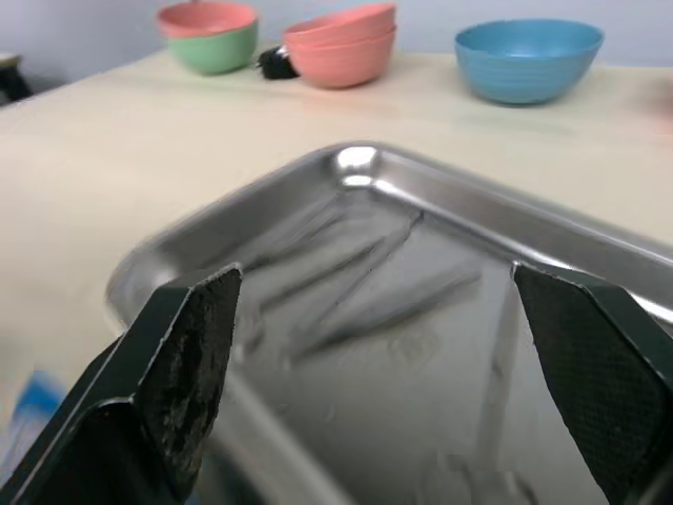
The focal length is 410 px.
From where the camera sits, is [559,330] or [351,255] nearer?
[559,330]

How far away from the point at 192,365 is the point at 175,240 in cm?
21.2

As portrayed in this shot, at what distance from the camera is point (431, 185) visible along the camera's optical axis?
0.297 meters

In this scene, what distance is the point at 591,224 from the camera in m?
0.228

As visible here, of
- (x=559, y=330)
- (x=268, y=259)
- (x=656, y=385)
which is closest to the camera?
(x=656, y=385)

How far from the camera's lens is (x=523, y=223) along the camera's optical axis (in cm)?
25.1

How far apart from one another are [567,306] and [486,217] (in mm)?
203

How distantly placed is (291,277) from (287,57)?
413 mm

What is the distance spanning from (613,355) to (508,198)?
0.206 metres

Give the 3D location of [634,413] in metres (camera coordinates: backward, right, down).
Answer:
(-0.060, 0.045, 0.025)

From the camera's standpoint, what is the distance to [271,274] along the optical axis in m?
0.284

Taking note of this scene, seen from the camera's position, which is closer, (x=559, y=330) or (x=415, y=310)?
(x=559, y=330)

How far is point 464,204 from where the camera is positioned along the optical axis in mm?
281

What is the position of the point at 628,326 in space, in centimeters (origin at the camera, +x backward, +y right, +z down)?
(-6.4, 4.6, 1.2)

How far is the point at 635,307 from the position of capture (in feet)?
0.223

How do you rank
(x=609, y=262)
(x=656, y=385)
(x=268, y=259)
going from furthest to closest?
1. (x=268, y=259)
2. (x=609, y=262)
3. (x=656, y=385)

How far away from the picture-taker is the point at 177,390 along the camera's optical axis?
0.210 feet

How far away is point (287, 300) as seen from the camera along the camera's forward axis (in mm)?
264

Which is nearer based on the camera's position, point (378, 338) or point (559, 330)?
point (559, 330)

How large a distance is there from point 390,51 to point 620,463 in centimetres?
52.5

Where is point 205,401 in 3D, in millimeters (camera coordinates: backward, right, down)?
(-75, -24, 28)

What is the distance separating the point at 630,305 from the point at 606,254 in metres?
0.180

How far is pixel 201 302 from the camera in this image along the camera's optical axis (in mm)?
75
